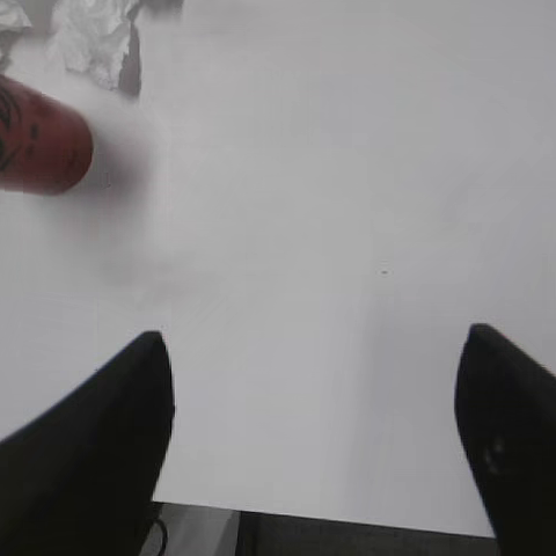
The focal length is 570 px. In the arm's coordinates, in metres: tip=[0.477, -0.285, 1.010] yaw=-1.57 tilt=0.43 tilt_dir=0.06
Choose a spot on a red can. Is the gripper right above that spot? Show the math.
Red can: pixel (7, 139)
Going straight down, the gripper lands at: (319, 299)
Gap right in the picture ≈ -0.133 m
Gap up in the picture ≈ 0.076 m
Picture right, in the arm's axes = (cos(yaw), sin(yaw)) = (cos(-1.57), sin(-1.57)) = (0.001, -1.000)
Picture up, in the arm's axes = (-sin(yaw), cos(yaw)) = (1.000, 0.001)
Move = gap right × picture right + gap up × picture up = -0.133 × (0.001, -1.000) + 0.076 × (1.000, 0.001) = (0.076, 0.133) m
Target = tip + move = (0.477, -0.285) + (0.076, 0.133) = (0.553, -0.152) m
Distance to move = √(0.076² + 0.133²) = 0.153 m
Lined up (within 0.02 m)? 0.153 ≥ 0.02, so no
